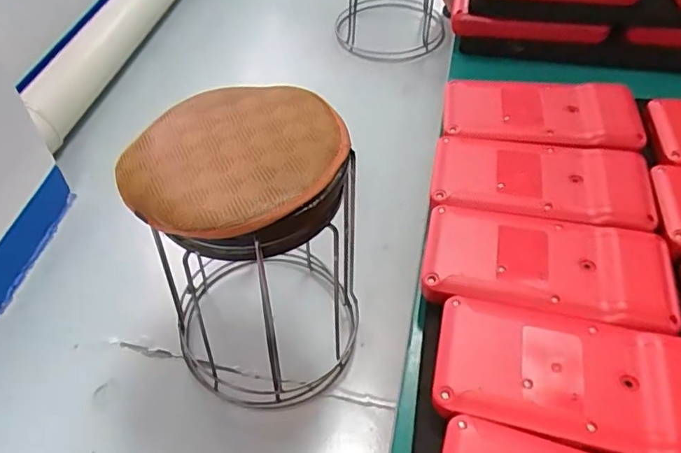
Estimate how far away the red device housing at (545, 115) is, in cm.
36.7
